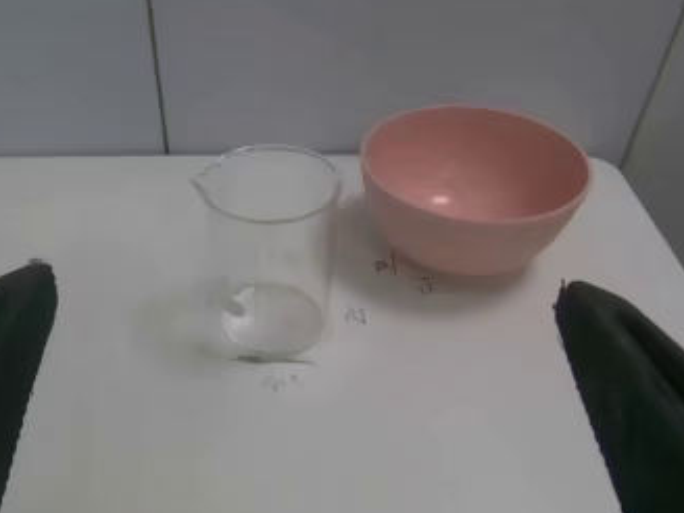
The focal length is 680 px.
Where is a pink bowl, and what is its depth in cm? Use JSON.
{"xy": [474, 174], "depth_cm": 50.5}
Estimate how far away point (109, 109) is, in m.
0.575
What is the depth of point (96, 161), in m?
0.589
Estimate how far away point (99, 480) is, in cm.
35.9
